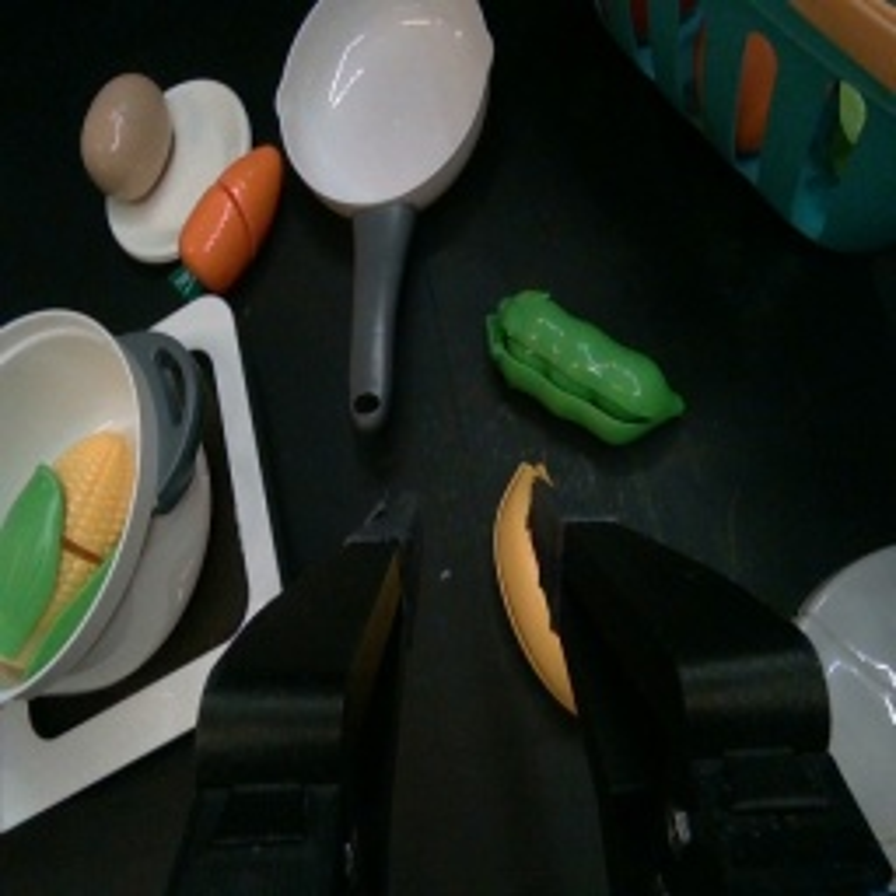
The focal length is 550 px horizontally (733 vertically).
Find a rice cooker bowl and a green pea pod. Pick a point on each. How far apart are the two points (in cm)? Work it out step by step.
Rice cooker bowl: at (117, 397), depth ≈ 24.5 cm
Green pea pod: at (579, 362), depth ≈ 23.8 cm
Gap in the image plane ≈ 20.6 cm
Depth gap = 24.5 − 23.8 = 0.7 cm
Straight-line distance = √(gap in the image plane² + depth gap²) = √(20.6² + 0.7²) = 20.6 cm
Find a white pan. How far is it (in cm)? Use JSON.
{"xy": [386, 89], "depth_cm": 31.8}
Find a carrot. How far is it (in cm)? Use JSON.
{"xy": [229, 211], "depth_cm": 29.9}
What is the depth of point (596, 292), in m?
0.27
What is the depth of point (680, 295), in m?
0.26
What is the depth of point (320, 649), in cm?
7.9
